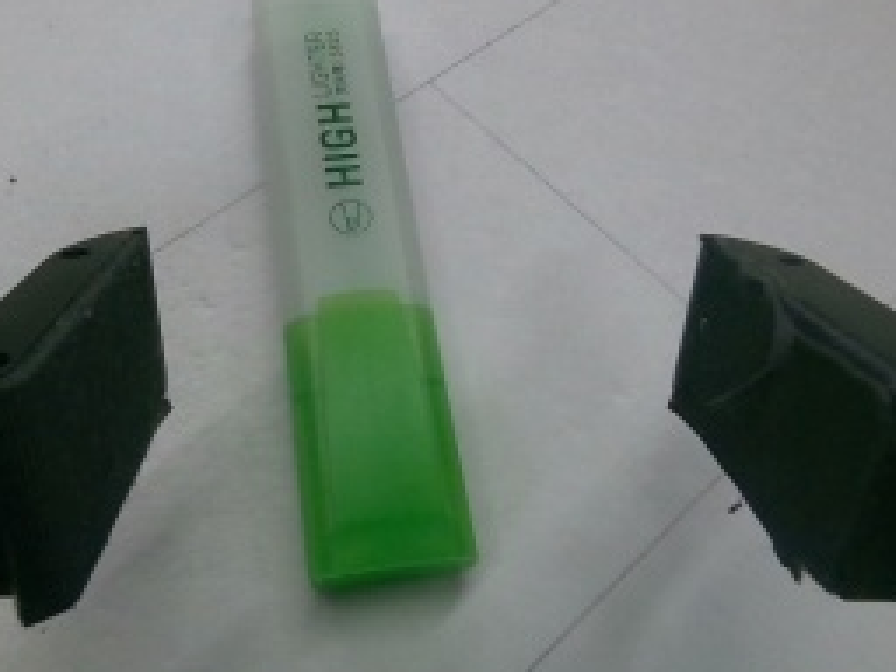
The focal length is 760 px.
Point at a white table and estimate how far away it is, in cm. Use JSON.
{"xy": [855, 92], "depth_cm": 15.9}
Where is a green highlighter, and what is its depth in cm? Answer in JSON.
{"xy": [362, 285], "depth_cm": 12.2}
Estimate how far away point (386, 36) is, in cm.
16.2
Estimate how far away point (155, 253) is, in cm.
13.8
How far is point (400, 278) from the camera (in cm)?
12.4
